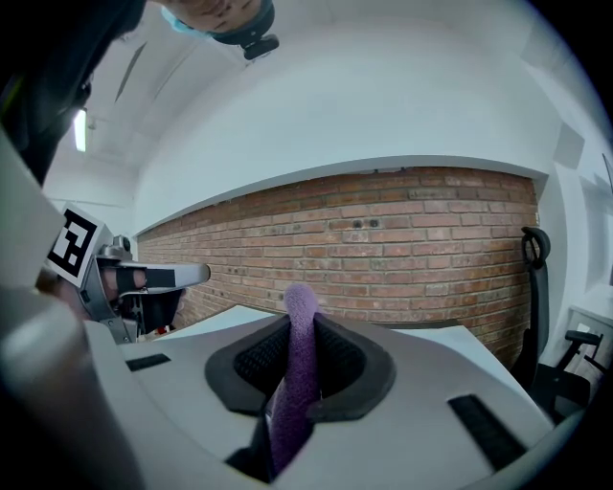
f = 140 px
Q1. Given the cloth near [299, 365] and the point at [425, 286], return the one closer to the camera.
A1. The cloth near [299, 365]

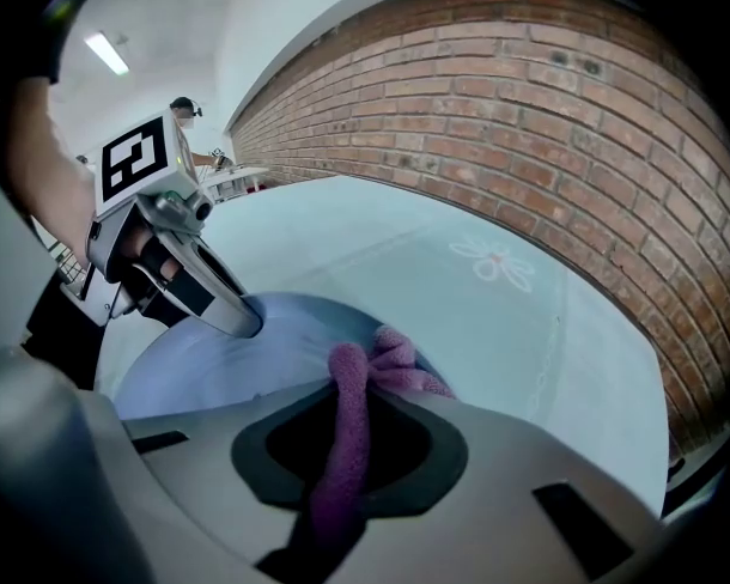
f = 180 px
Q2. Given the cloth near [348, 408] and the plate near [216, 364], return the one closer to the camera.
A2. The cloth

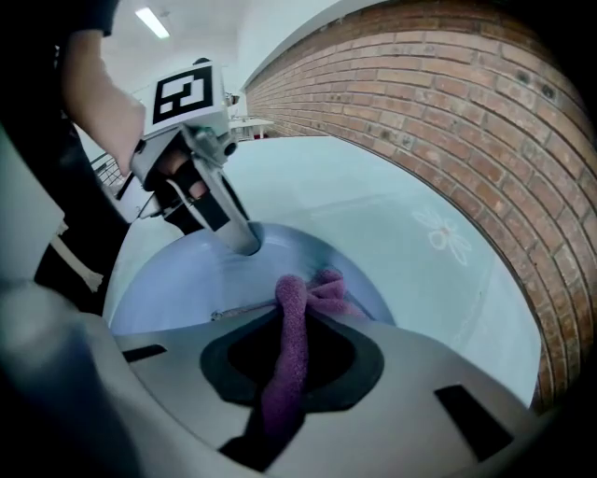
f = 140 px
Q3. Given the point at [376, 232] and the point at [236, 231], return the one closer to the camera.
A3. The point at [236, 231]

